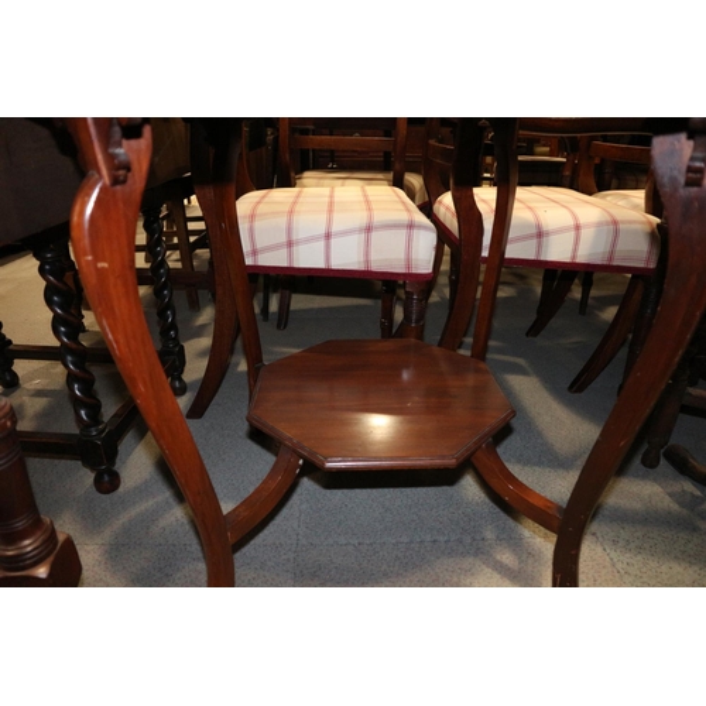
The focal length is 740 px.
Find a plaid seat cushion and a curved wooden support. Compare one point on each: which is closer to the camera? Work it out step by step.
Plaid seat cushion: pixel (566, 229), depth: about 141.3 cm
Curved wooden support: pixel (126, 314), depth: about 76.7 cm
Depths: 76.7 < 141.3
Answer: curved wooden support
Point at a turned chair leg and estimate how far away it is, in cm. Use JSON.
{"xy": [78, 370], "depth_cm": 132.0}
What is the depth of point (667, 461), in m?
1.517
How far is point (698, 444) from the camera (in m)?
1.588
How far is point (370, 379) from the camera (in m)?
1.205
